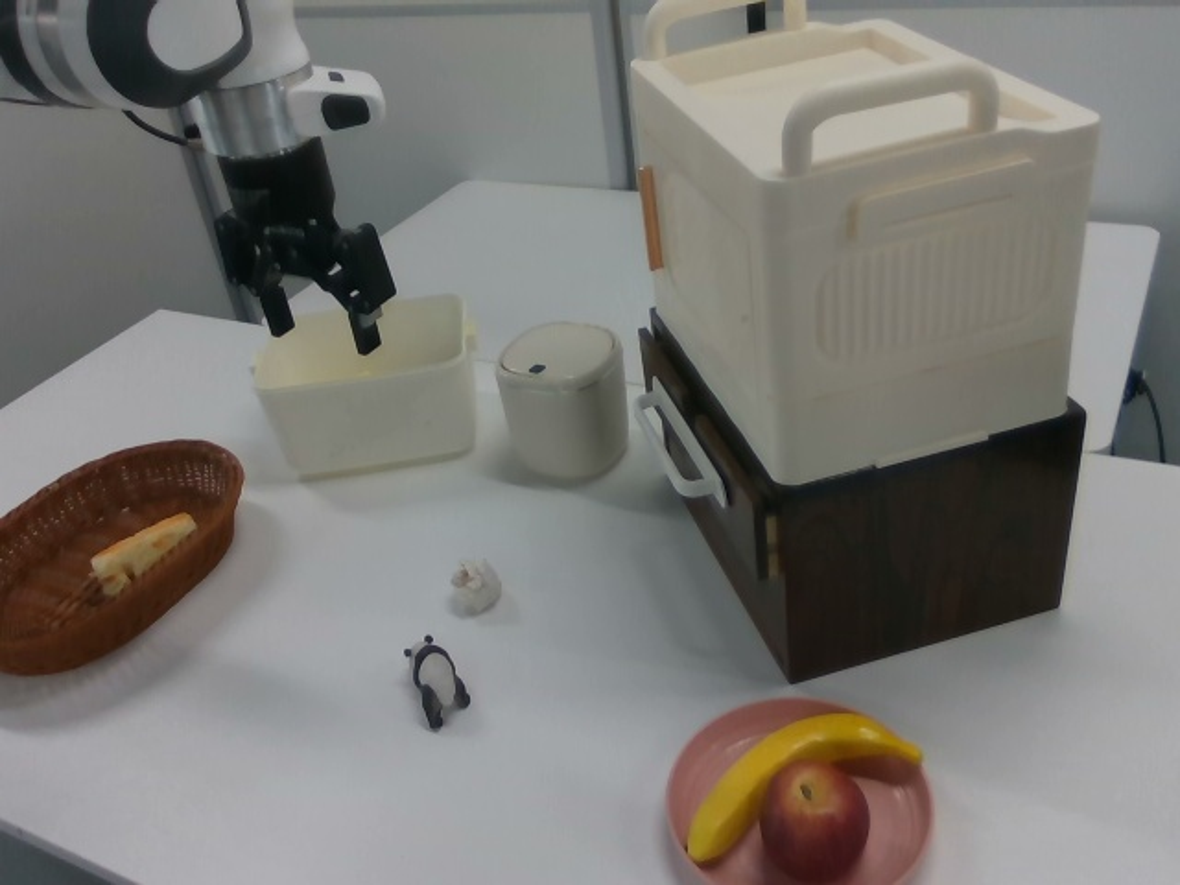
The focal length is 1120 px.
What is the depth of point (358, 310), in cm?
84.3
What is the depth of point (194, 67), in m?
0.675
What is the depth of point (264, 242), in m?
0.853
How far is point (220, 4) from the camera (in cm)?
68.1
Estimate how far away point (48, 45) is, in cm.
65.6
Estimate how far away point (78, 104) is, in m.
0.701
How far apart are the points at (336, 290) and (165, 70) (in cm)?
21.5
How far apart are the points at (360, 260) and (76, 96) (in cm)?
21.1
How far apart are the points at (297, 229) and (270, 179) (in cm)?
5.0
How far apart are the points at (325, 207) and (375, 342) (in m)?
0.109
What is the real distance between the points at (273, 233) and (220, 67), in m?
0.162
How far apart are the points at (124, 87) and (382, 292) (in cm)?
23.6
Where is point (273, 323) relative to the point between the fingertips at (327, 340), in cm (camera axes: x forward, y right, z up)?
0.6, -4.5, 1.4
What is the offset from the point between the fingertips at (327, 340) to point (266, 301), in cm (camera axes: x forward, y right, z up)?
-0.6, -4.7, 3.0
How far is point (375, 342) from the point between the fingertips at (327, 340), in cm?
5.7
